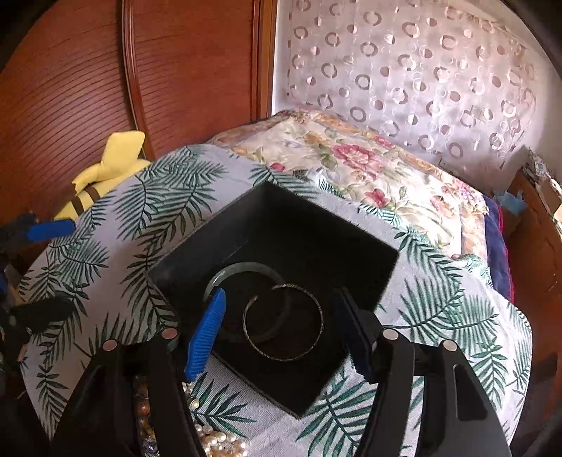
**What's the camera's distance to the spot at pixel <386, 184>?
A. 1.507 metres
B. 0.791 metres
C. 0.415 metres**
B

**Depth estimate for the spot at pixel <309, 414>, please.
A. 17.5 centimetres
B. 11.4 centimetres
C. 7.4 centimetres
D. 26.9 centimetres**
B

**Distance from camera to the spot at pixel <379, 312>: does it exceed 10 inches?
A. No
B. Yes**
A

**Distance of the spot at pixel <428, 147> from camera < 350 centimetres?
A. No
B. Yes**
B

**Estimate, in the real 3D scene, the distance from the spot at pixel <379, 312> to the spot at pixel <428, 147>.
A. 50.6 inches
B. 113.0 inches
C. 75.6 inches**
C

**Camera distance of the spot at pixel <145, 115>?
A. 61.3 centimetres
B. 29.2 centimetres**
A

